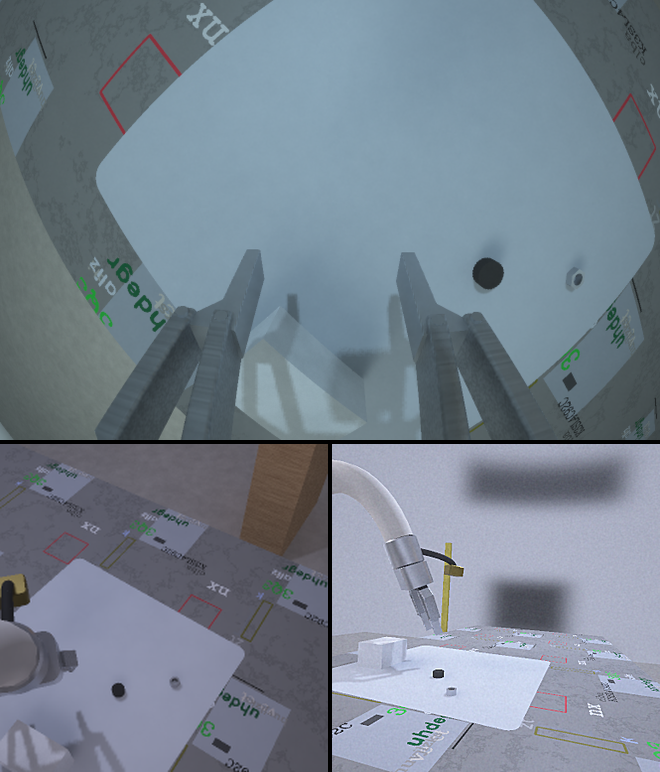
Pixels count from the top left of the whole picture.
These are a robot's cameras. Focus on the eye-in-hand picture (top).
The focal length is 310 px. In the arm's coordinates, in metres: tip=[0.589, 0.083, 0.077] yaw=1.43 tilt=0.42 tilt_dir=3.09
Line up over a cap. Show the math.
Cap: pixel (487, 273)
Where the gripper would land: (335, 237)
Gap right in the image ~ 0.110 m
Gap up in the image ~ -0.023 m
Image right, in the arm's axes = (cos(yaw), sin(yaw)) = (cos(1.43), sin(1.43)) = (0.140, 0.990)
Image up, in the arm's axes = (-sin(yaw), cos(yaw)) = (-0.990, 0.140)
Move = gap right * image right + gap up * image up = 0.110 * (0.140, 0.990) + (-0.023) * (-0.990, 0.140) = (0.038, 0.106) m
New position = tip + move = (0.589, 0.083) + (0.038, 0.106) = (0.627, 0.189) m
Length of the move = sqrt(0.038**2 + 0.106**2) = 0.113 m
Lined up before the move (within 0.02 m)? 0.113 >= 0.02, so no
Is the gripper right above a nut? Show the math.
Nut: pixel (578, 278)
Where the gripper would land: (335, 237)
Gap right in the image ~ 0.213 m
Gap up in the image ~ -0.036 m
Image right, in the arm's axes = (cos(yaw), sin(yaw)) = (cos(1.43), sin(1.43)) = (0.140, 0.990)
Image up, in the arm's axes = (-sin(yaw), cos(yaw)) = (-0.990, 0.140)
Move = gap right * image right + gap up * image up = 0.213 * (0.140, 0.990) + (-0.036) * (-0.990, 0.140) = (0.065, 0.206) m
New position = tip + move = (0.589, 0.083) + (0.065, 0.206) = (0.654, 0.289) m
Length of the move = sqrt(0.065**2 + 0.206**2) = 0.216 m
Lined up (within 0.02 m)? 0.216 >= 0.02, so no
